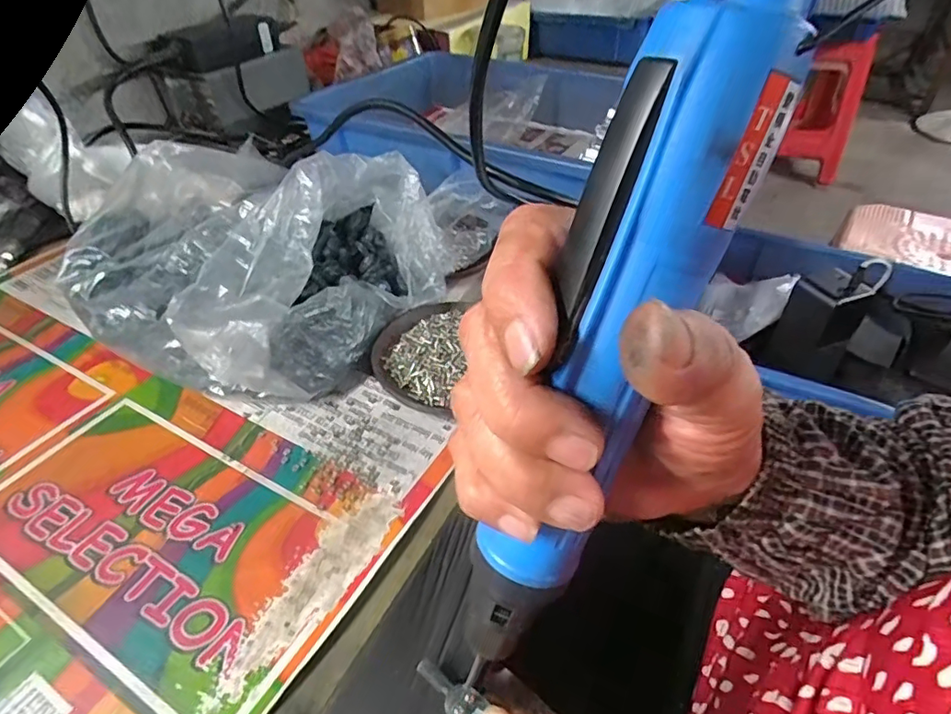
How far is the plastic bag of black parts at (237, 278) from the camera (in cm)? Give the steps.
Endpoints: (59, 268), (444, 288)
True size ≈ 30.8 cm
Size in the image = √((444 − 59)² + (288 − 268)²) = 386 px
Focal length ≈ 540 px
Distance = focal length × true size ÷ size in the image = 540 × 30.8 ÷ 386 = 43.1 cm
